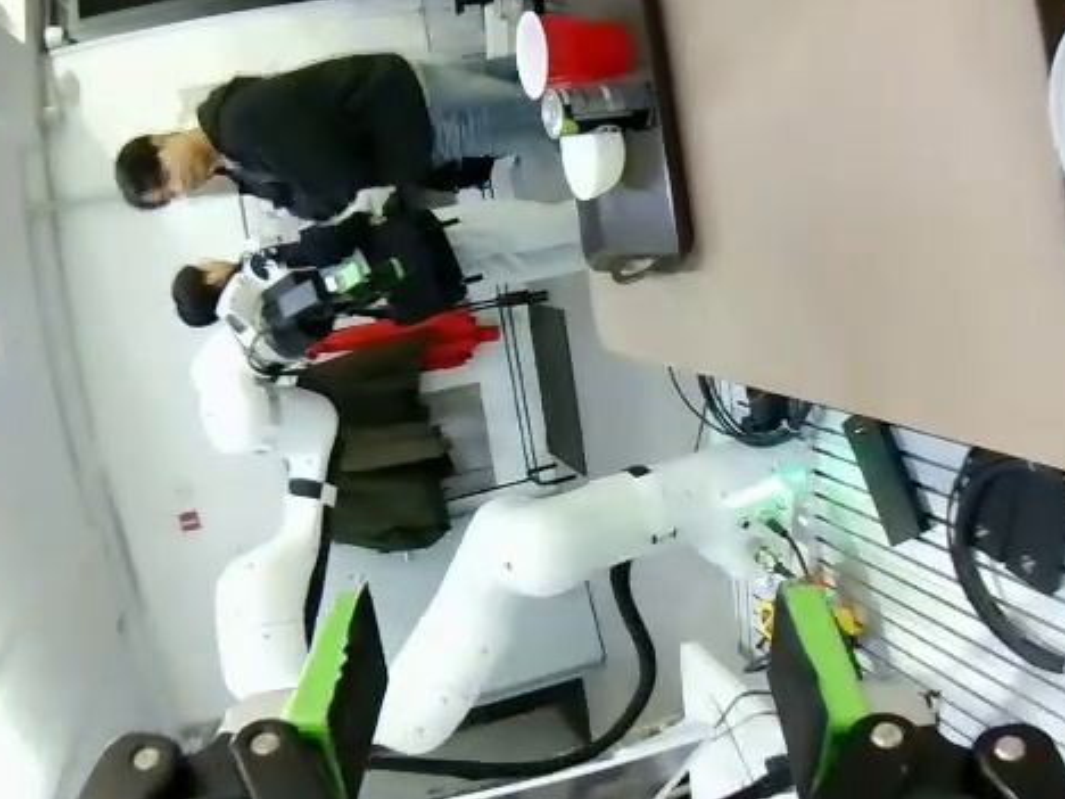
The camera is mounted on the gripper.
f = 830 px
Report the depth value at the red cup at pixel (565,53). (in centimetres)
around 82.5 centimetres
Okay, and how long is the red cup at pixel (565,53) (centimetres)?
around 12.9 centimetres
